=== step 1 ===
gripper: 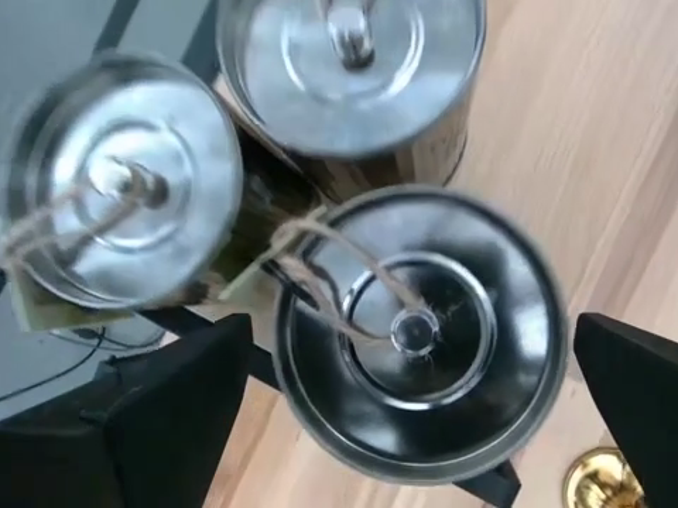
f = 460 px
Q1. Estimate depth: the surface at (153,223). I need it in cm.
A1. 13.7

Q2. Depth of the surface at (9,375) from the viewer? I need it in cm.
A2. 141.7

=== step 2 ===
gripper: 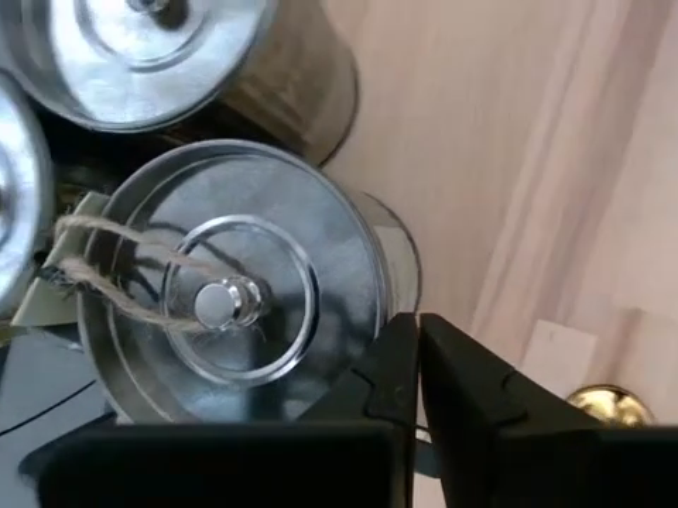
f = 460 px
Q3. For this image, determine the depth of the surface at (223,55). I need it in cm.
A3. 10.6

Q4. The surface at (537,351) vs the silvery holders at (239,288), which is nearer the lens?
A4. silvery holders at (239,288)

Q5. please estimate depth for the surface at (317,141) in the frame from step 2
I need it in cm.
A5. 17.0

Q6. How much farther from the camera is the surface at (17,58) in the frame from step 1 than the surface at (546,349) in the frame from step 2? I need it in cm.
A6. 118.8

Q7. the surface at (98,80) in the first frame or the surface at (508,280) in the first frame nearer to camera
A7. surface at (508,280) in the first frame

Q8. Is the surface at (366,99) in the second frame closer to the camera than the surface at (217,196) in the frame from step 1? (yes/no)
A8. No

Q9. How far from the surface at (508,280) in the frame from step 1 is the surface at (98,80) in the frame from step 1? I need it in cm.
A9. 13.2

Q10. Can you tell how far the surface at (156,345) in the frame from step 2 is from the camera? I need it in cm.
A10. 13.1

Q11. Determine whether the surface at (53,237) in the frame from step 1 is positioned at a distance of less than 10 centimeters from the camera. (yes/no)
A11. No

